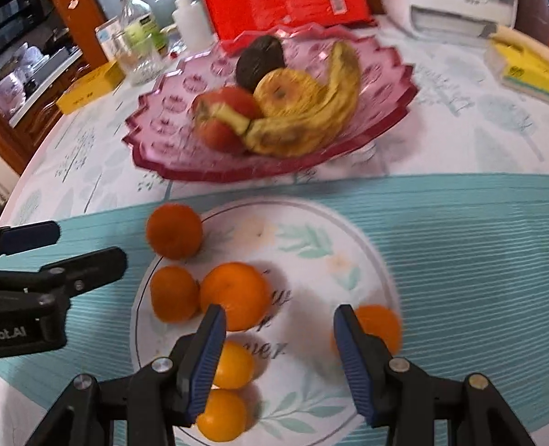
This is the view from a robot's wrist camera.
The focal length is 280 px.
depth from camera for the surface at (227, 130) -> I'd say 0.222 m.
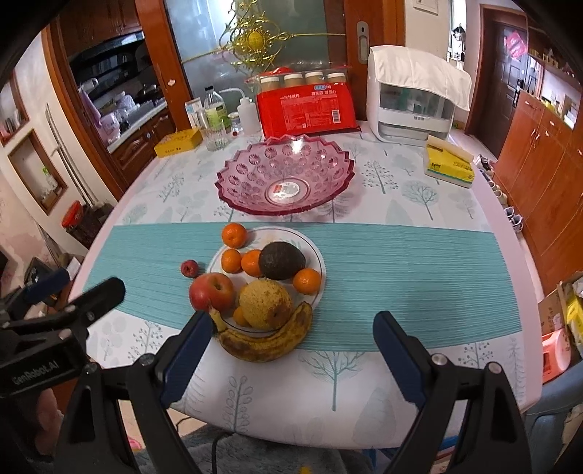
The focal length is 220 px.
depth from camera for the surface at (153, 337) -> I'd say 0.310 m.
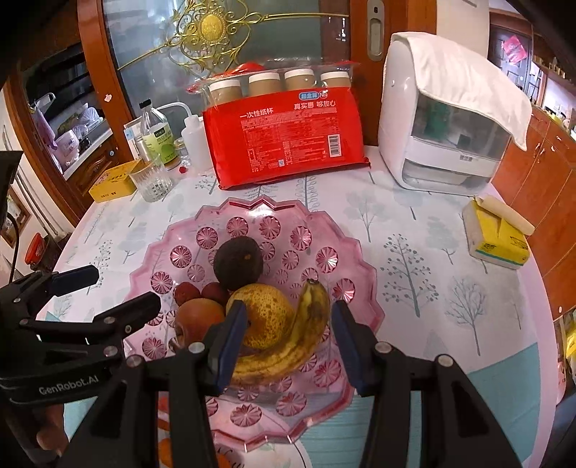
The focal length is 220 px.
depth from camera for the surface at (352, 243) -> I'd say 0.223 m.
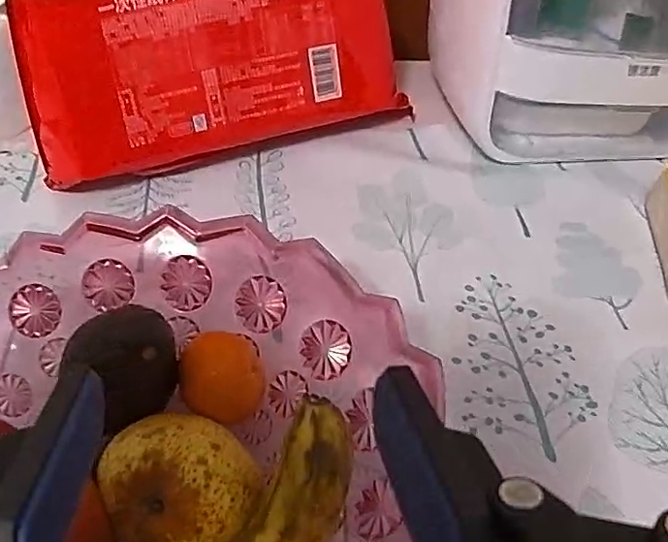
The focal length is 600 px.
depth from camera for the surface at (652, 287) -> I'd say 0.379 m.
